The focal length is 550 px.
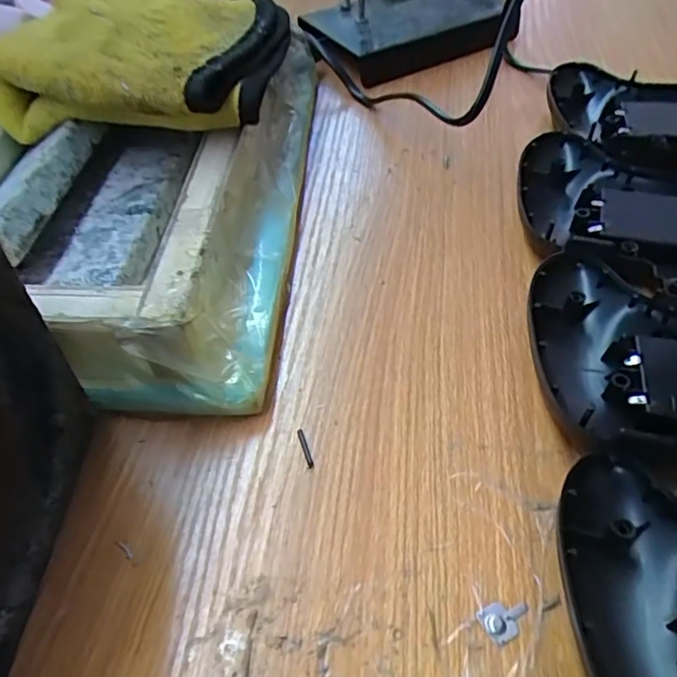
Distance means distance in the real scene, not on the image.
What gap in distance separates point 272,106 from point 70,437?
0.695 ft

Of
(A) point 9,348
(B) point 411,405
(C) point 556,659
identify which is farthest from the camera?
(B) point 411,405

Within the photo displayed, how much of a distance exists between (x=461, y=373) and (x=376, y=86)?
22.6cm

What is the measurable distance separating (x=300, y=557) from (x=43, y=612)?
0.258ft

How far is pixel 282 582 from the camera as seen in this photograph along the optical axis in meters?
0.16

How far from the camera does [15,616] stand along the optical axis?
152mm

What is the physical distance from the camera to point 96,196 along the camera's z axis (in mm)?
257

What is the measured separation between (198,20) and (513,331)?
229 millimetres

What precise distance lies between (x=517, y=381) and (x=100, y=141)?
0.22 meters

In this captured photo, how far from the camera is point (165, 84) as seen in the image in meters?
0.23

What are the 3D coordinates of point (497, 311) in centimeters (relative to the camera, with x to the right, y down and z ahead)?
(6.6, -1.1, 23.2)

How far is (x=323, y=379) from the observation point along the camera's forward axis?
8.31 inches

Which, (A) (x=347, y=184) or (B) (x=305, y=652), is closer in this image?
(B) (x=305, y=652)

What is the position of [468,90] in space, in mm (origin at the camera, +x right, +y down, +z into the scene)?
(85, -162, 381)

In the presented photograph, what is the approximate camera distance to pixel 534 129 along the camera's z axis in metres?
0.33

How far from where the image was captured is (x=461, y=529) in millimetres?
170

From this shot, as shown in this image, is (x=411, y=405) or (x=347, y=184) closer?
(x=411, y=405)

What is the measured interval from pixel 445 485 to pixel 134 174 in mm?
202

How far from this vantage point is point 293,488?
18.1cm

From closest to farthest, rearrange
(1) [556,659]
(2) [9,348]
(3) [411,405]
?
(1) [556,659]
(2) [9,348]
(3) [411,405]

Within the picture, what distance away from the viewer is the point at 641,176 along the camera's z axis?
0.869ft

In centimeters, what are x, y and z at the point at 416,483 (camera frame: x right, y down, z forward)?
(2.6, 4.9, 18.1)
